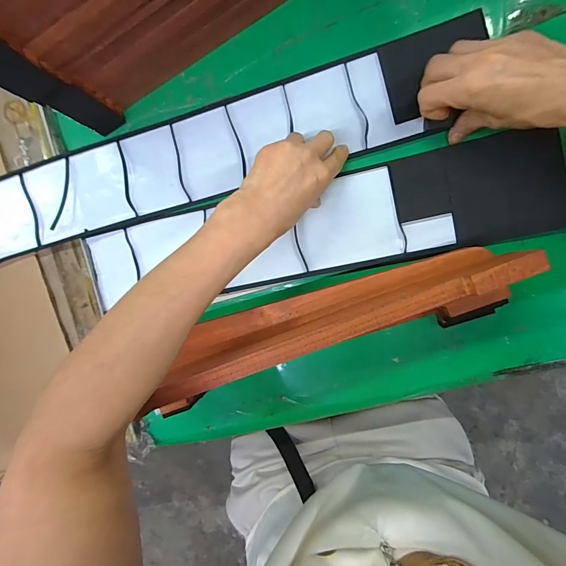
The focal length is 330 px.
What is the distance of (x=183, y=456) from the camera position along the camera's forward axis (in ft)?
3.819

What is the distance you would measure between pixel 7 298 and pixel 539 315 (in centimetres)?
59.3

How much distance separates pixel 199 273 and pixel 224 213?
0.052m

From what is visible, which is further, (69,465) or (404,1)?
(404,1)

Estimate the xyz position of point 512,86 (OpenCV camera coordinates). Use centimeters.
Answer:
(16.3, -14.0, 23.6)

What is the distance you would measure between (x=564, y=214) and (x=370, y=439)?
0.353m

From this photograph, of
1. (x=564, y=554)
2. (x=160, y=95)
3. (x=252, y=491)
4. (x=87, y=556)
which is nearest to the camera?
(x=87, y=556)

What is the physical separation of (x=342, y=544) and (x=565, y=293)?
0.297 meters

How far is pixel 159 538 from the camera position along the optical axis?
3.926 feet

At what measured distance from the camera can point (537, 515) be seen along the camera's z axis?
3.266 feet

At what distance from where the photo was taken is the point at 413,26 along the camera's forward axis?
1.053 ft

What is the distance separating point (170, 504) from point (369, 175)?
4.285ft

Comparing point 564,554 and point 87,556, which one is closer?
point 87,556

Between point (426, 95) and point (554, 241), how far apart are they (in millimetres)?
185

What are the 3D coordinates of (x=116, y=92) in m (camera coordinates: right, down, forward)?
(-0.178, -0.204, 0.345)

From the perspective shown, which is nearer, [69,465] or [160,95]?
[69,465]

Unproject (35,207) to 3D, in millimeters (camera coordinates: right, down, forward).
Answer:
(-296, -90, 386)

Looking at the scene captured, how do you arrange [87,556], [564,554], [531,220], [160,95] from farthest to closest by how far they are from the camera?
1. [160,95]
2. [531,220]
3. [564,554]
4. [87,556]

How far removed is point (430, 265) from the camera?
0.291 m

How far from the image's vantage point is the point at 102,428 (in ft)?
0.622

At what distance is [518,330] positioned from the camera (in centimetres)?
32.8

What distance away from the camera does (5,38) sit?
238 mm

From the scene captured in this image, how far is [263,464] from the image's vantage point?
488mm
